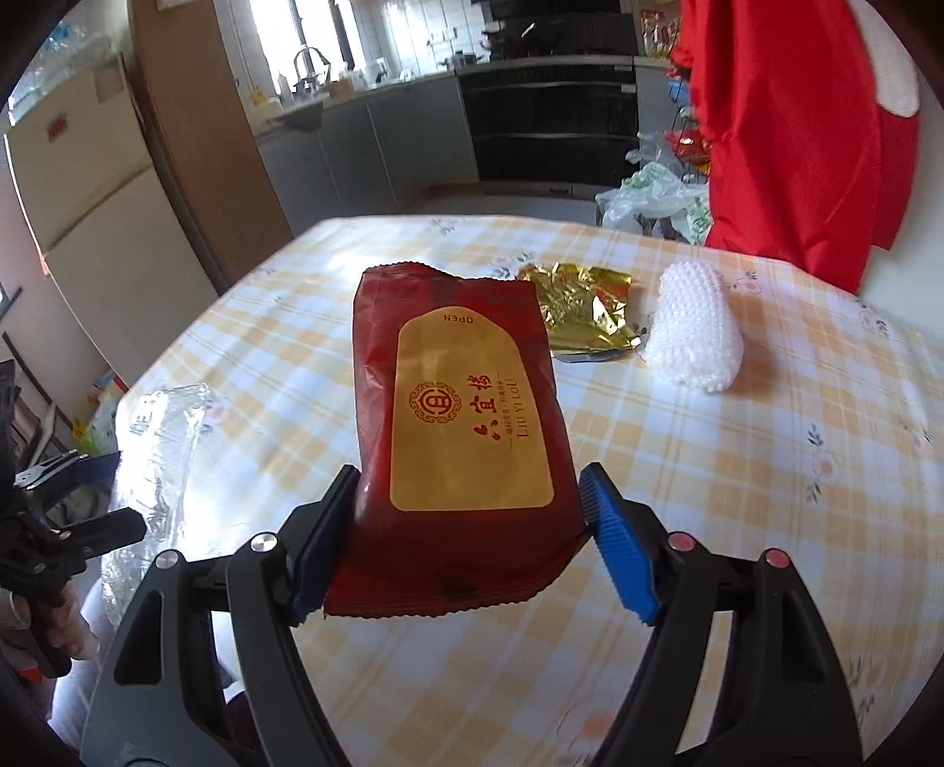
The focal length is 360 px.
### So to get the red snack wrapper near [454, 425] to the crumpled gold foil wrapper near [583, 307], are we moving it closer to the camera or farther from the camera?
farther

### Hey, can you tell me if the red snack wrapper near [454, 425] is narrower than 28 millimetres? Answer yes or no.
no

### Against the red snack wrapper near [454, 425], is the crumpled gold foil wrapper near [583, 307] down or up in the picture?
up

